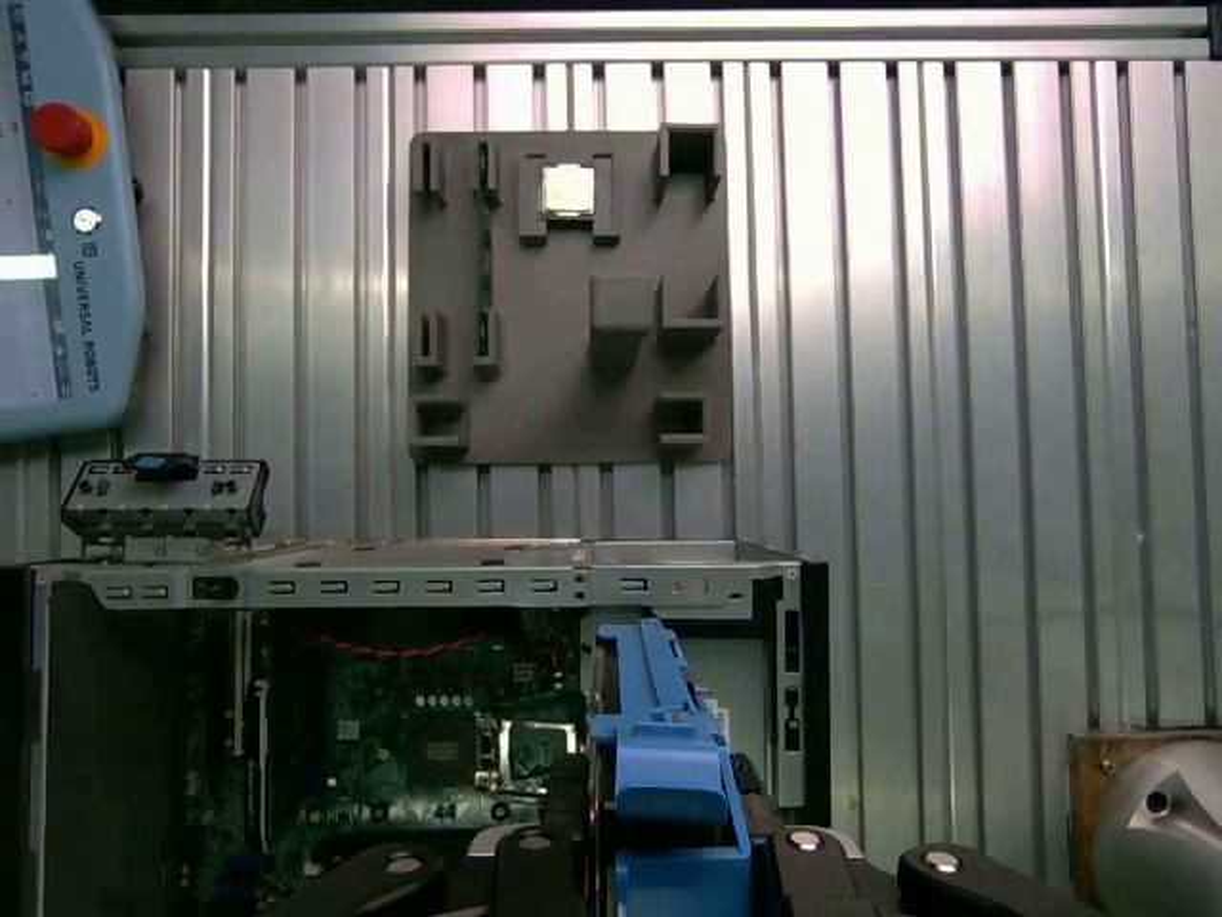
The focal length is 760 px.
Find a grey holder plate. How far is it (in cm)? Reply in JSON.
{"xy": [569, 323], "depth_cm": 48.6}
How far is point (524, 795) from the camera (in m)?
0.462
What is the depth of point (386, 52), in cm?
49.9
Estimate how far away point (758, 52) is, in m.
0.505
